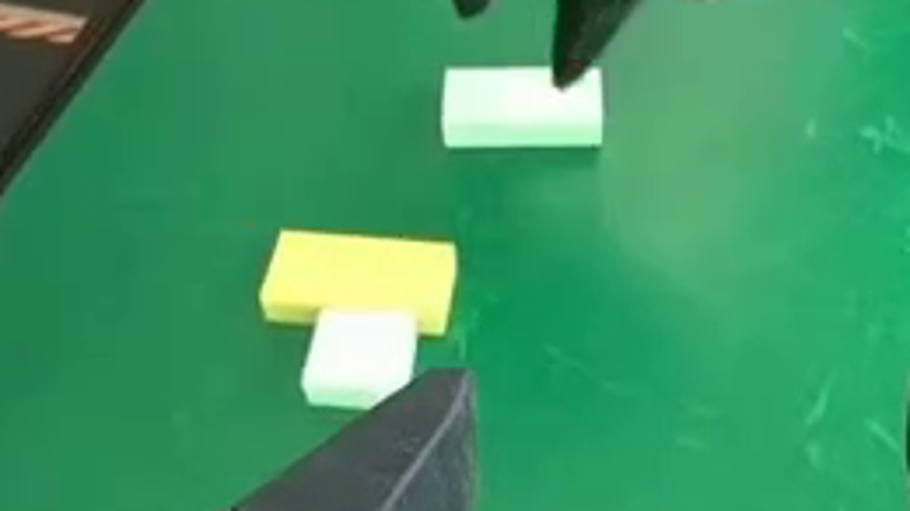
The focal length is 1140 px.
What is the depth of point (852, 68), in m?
0.471
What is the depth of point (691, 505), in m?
0.346
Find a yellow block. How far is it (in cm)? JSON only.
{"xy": [365, 274], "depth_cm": 38.4}
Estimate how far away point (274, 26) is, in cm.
47.8
